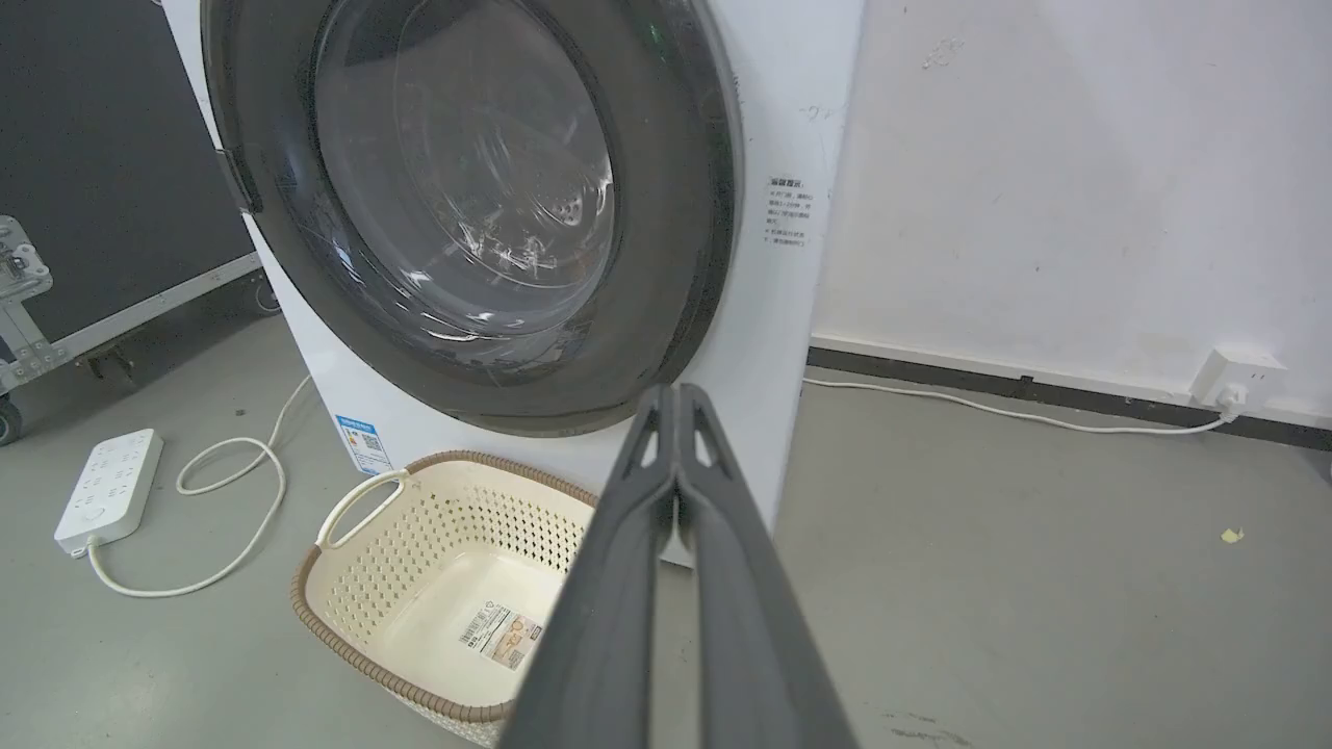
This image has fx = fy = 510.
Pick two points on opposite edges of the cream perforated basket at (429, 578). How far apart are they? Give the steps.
Physical size ≈ 26.3 cm
Endpoints: (384, 686), (482, 453)
Size in the image = sqrt((482 - 384)^2 + (686 - 453)^2) = 253 px
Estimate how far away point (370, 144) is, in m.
0.480
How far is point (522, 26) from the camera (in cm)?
36.6
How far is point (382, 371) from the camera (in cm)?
55.4
